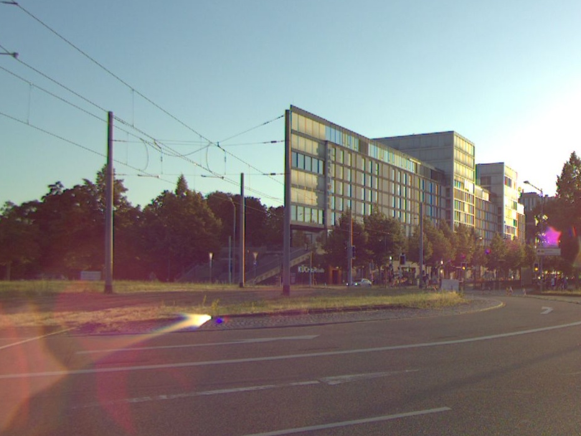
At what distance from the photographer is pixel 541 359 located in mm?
8781

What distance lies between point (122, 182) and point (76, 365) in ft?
229

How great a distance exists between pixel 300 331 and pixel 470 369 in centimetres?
504

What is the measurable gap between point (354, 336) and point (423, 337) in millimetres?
1359

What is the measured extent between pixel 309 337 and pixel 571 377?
541 centimetres

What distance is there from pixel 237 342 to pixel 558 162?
212ft

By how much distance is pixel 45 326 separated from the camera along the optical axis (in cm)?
1348

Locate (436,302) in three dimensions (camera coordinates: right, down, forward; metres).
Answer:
(5.15, 2.83, 21.04)

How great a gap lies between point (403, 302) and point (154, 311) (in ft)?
27.6

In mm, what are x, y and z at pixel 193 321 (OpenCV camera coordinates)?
(-2151, 2267, 14501)

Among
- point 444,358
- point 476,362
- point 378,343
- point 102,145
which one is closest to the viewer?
point 476,362

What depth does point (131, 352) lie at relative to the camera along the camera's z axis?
997 cm

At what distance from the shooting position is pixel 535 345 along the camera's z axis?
10328mm

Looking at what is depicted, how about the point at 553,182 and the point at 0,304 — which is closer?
the point at 0,304

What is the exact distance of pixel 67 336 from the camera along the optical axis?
12.1 meters

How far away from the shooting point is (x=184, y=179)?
7776 centimetres

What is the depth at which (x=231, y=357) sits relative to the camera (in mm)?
9359

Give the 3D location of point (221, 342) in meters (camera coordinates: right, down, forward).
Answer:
(-1.19, 2.12, 11.17)

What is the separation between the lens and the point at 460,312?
56.5ft

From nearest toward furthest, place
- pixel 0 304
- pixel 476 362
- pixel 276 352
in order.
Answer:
pixel 476 362
pixel 276 352
pixel 0 304

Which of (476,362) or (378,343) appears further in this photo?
(378,343)

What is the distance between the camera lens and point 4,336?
12.1m

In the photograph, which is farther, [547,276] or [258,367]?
[547,276]
